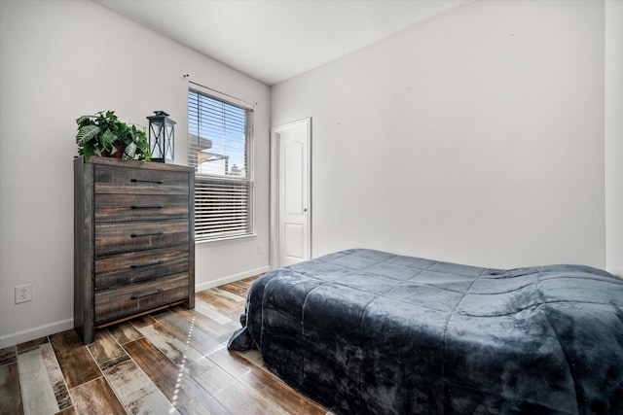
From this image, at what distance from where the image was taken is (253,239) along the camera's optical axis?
3.59 m

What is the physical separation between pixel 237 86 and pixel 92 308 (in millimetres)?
2750

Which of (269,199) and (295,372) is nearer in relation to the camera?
(295,372)

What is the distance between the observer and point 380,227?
9.14 feet

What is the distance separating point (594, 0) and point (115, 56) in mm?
3654

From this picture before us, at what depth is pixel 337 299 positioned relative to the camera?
1.36 m

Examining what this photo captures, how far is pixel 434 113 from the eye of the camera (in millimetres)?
2418

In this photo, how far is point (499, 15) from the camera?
2.09m

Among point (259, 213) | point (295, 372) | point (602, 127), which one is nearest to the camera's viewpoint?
point (295, 372)

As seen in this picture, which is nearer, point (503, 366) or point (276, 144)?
point (503, 366)

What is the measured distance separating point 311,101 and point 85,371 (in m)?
3.20

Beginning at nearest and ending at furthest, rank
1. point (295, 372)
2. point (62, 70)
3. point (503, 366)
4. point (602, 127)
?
point (503, 366), point (295, 372), point (602, 127), point (62, 70)

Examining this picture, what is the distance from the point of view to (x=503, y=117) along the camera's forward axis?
2.09m

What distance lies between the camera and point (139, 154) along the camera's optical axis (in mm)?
2166

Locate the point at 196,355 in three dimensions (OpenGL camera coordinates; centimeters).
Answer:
(-75, -96, -172)

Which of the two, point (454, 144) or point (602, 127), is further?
point (454, 144)

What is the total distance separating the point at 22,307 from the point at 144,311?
2.53 feet

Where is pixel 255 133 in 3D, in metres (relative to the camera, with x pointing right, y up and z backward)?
(-0.76, 1.00, -3.57)

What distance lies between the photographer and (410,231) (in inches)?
101

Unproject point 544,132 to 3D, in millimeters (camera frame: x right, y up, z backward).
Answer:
(1703, 548, -1934)

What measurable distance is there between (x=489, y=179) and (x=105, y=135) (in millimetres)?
2964

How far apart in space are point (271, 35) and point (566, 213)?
9.64 feet

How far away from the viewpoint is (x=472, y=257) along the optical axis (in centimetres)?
224
